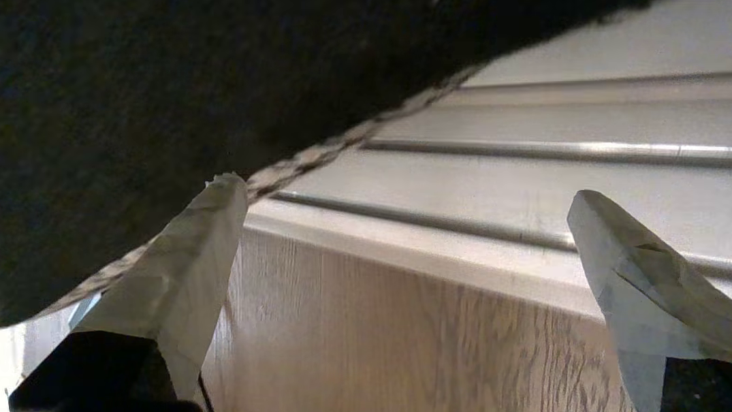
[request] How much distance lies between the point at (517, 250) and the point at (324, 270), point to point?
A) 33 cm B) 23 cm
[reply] B
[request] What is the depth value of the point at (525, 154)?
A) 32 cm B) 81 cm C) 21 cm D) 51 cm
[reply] C
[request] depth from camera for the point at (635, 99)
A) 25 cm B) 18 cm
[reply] B
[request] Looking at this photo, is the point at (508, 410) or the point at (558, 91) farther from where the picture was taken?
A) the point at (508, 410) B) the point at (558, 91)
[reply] A
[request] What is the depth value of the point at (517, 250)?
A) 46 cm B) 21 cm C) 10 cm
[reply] B
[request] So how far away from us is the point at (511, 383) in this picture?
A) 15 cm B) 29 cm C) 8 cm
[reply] B
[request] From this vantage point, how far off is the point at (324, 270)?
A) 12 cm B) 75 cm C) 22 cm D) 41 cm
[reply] D
